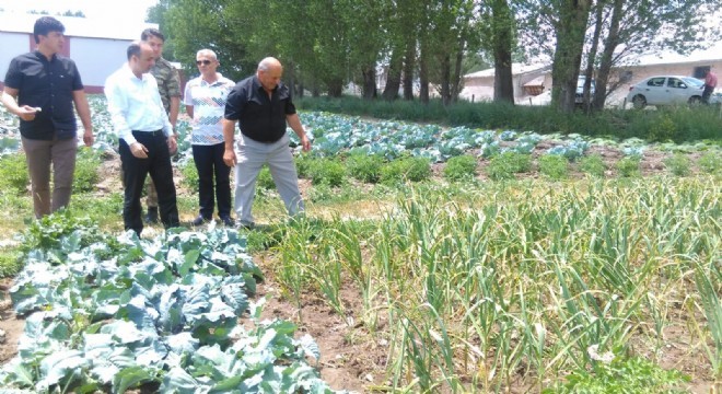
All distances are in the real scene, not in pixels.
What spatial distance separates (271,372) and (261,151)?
3.19 meters

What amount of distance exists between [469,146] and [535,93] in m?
36.4

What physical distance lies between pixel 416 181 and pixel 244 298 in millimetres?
5851

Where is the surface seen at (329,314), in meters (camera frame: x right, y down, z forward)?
(-0.18, 0.70, 3.78)

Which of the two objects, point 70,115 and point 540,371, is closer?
point 540,371

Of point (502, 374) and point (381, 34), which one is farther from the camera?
point (381, 34)

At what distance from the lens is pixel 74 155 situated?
5492mm

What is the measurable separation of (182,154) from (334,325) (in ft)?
26.9

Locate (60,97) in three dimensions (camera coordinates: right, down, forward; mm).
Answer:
(-2453, -809, 5203)

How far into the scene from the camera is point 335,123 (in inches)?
674

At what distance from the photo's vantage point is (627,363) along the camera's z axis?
2217mm

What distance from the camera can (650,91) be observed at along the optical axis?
2472 cm

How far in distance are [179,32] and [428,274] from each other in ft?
146

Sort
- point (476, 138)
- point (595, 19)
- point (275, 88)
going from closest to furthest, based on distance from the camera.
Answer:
point (275, 88)
point (476, 138)
point (595, 19)

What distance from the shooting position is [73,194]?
795 cm

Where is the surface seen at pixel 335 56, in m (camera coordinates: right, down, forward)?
(-1.11, -6.05, 27.41)

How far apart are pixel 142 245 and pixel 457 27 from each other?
1883cm

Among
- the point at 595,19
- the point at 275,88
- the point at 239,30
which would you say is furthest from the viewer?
the point at 239,30

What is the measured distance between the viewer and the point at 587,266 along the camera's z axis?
3260 mm

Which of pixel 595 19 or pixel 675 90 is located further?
pixel 675 90

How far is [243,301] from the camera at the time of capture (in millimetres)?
3648

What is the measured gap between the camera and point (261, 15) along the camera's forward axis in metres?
32.8

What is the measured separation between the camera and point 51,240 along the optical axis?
4406 mm
